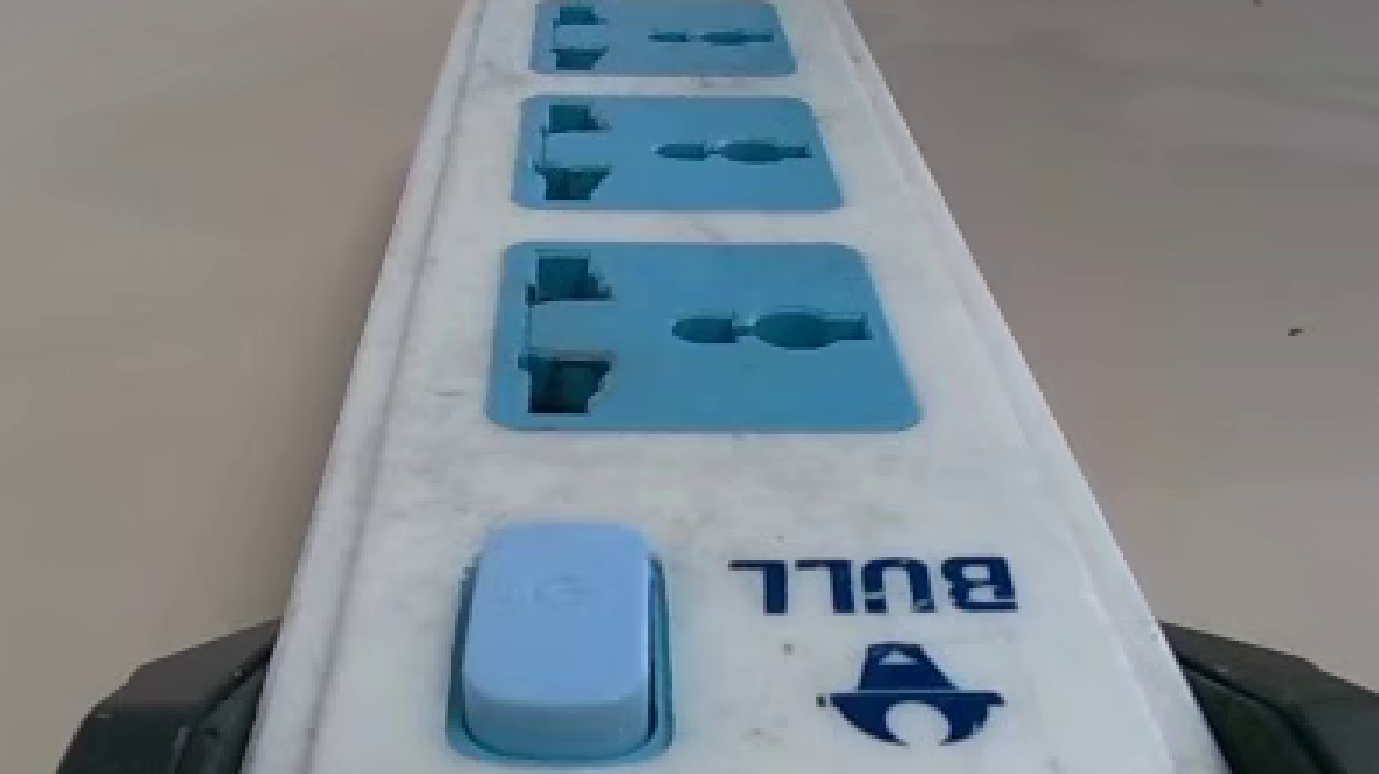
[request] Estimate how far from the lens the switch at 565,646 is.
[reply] roughly 7.7 centimetres
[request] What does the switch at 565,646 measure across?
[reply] roughly 1.1 centimetres
